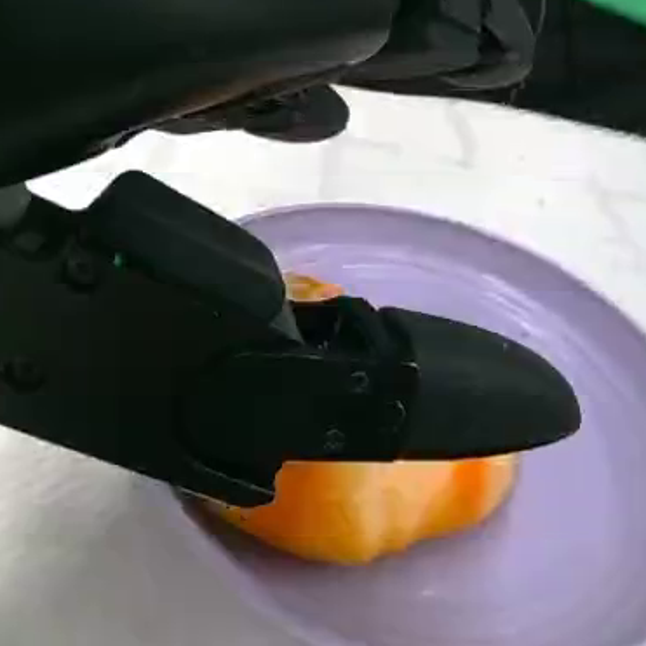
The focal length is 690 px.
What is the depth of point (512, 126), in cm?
52.5
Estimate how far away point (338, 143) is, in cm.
41.9
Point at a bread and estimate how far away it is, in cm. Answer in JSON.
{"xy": [361, 498], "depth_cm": 17.4}
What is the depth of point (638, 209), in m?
0.45
